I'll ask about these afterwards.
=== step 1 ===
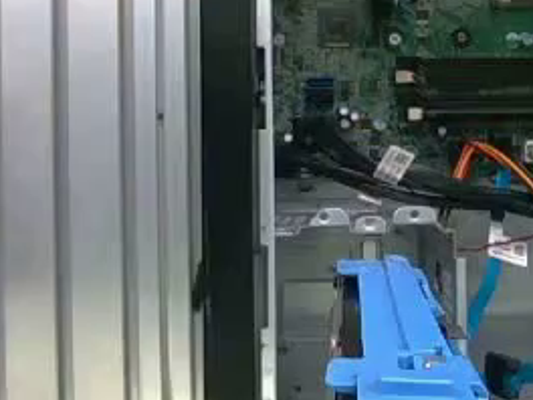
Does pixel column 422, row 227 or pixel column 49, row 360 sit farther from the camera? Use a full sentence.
Out of pixel column 422, row 227 and pixel column 49, row 360, the one further from the camera is pixel column 49, row 360.
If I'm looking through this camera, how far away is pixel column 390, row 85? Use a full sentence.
The distance from the camera to pixel column 390, row 85 is 45.1 cm.
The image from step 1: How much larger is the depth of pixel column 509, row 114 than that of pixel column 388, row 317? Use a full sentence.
From the camera, pixel column 509, row 114 is more distant than pixel column 388, row 317 by 27.1 cm.
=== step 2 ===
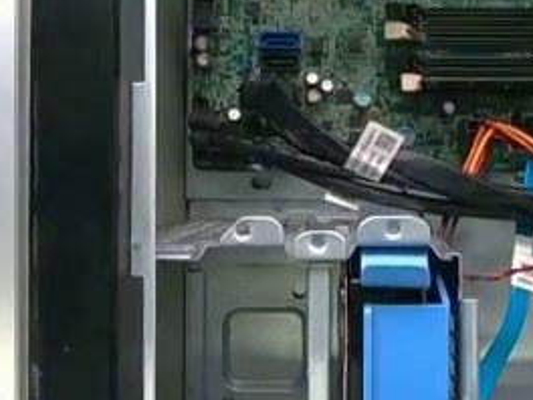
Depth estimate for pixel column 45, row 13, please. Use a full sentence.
Relative to the camera, pixel column 45, row 13 sits at a depth of 18.1 cm.
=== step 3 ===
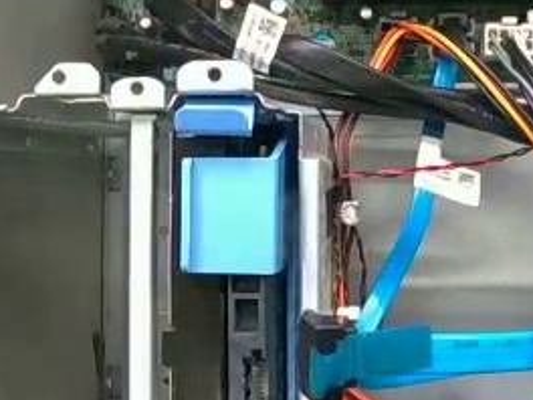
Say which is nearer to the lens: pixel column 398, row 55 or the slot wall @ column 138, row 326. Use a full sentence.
Of the slot wall @ column 138, row 326 and pixel column 398, row 55, the one nearer the lens is the slot wall @ column 138, row 326.
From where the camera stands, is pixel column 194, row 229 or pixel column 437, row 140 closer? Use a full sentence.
Between pixel column 437, row 140 and pixel column 194, row 229, the nearer to the camera turns out to be pixel column 194, row 229.
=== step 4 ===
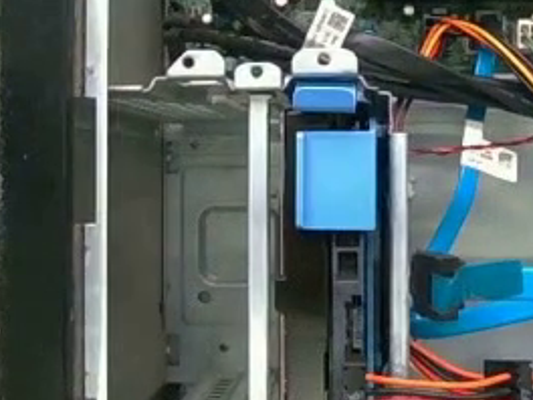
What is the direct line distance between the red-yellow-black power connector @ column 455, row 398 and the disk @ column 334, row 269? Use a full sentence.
Going straight from the red-yellow-black power connector @ column 455, row 398 to the disk @ column 334, row 269 covers 4.7 cm.
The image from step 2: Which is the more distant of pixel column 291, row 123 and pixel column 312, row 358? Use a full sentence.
Depth comparison of pixel column 291, row 123 and pixel column 312, row 358: the farther is pixel column 291, row 123.
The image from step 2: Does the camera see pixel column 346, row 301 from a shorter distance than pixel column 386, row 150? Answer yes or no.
Yes.
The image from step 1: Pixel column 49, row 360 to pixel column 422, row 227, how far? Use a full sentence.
The segment joining pixel column 49, row 360 and pixel column 422, row 227 has a length of 27.1 cm.
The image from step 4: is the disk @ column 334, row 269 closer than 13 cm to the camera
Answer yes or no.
No.
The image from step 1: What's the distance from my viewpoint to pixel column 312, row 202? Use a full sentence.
Pixel column 312, row 202 has a depth from the camera of 46.9 cm.
